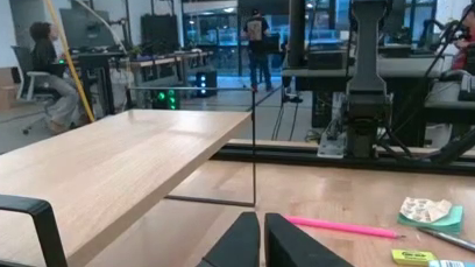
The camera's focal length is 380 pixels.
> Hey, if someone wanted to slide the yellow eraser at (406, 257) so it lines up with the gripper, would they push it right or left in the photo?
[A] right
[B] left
B
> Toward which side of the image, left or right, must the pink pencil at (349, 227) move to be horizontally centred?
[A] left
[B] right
A
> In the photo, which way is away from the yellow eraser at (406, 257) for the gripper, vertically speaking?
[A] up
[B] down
A
